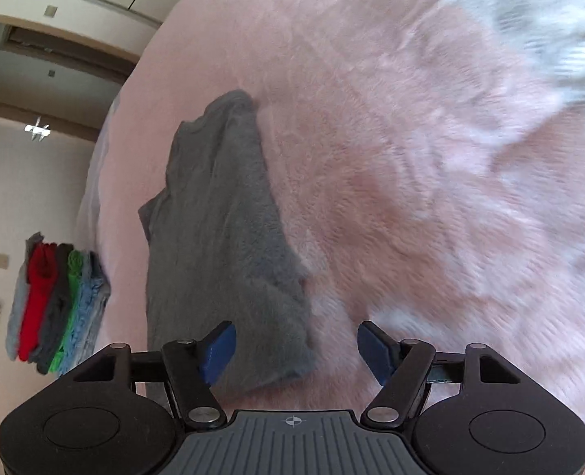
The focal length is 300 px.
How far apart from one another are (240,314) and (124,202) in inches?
19.38

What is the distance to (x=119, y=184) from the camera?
0.620m

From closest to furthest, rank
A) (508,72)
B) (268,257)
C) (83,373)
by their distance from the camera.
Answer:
1. (83,373)
2. (508,72)
3. (268,257)

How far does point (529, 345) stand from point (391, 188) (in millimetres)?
104

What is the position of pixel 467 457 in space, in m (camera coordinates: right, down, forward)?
(0.032, 0.040, 0.037)

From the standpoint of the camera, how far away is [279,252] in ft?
0.652

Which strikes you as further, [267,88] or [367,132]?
[267,88]

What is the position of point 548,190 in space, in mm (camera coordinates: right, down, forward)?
(110, -23, 95)

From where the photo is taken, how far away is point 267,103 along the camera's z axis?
25.8cm

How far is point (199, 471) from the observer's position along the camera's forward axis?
0.127 feet

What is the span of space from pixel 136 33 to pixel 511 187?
2142 mm

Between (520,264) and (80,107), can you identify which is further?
(80,107)

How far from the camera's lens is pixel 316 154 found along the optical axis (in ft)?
0.640

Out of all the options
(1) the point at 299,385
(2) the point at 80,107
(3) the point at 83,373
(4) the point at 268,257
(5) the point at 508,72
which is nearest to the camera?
(3) the point at 83,373

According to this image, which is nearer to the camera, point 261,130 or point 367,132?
point 367,132

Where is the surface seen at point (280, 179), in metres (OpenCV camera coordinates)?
(-0.009, -0.042, 0.217)

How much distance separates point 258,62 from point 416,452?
1.159 ft

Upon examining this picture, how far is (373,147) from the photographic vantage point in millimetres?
165

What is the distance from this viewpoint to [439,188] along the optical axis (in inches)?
5.31

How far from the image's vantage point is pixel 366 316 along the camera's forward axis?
14.8cm

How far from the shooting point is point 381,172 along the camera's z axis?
0.521 feet

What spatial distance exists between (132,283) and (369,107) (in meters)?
0.428

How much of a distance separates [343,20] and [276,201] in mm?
176
